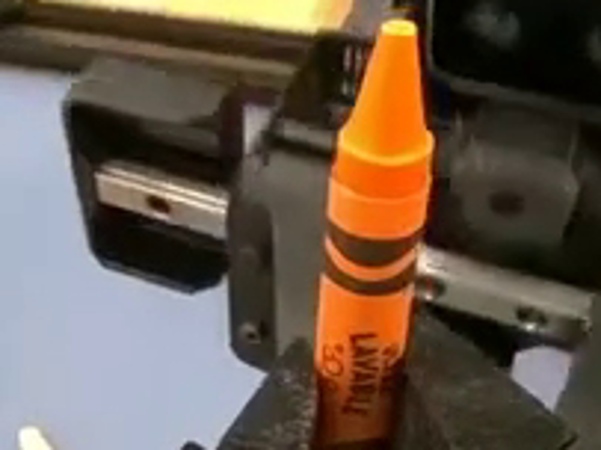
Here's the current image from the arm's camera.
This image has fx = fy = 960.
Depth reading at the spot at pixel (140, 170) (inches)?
I'd say 8.2 inches.
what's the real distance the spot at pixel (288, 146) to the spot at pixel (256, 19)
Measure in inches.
Just about 21.6 inches.
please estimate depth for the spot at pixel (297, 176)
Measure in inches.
The camera is 7.0 inches from the spot at pixel (297, 176).
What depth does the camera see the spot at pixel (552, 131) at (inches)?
7.0 inches, roughly.
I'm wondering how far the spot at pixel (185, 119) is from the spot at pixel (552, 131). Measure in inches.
Approximately 2.7 inches.
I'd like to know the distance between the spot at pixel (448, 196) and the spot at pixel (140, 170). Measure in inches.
They're about 2.7 inches apart.
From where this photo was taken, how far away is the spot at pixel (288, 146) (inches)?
Looks like 7.2 inches.
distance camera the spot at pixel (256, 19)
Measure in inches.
28.1 inches, roughly.
